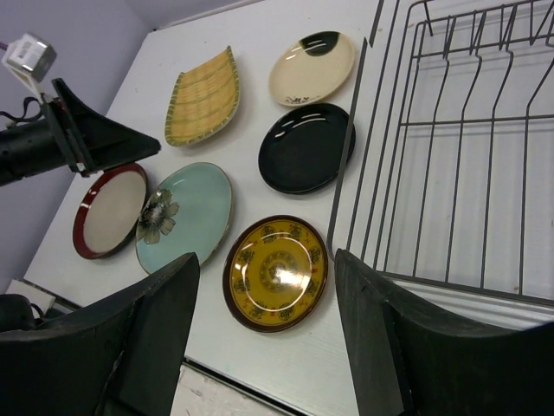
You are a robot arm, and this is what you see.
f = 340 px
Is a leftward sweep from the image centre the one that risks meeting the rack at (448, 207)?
no
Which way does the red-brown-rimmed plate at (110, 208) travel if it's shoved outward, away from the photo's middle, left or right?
left
